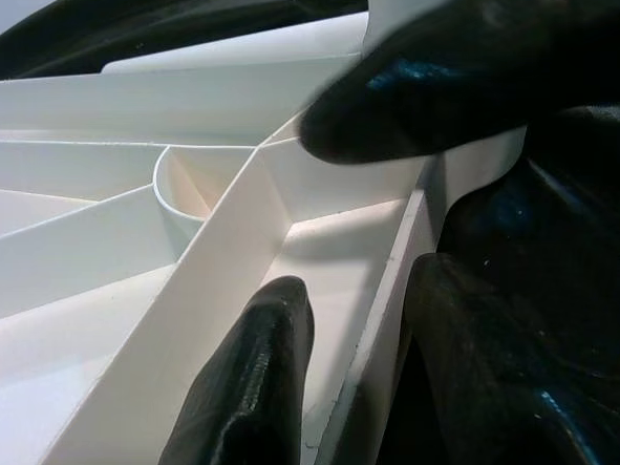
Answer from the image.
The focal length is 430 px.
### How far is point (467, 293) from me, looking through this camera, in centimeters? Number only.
7.5

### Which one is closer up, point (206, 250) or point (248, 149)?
point (206, 250)

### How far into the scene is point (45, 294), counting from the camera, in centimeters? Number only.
17.0

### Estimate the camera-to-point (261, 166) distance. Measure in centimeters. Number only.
14.5

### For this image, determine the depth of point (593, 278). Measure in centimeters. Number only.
10.7

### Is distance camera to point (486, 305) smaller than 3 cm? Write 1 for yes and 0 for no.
0

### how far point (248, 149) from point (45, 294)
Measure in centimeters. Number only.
10.0

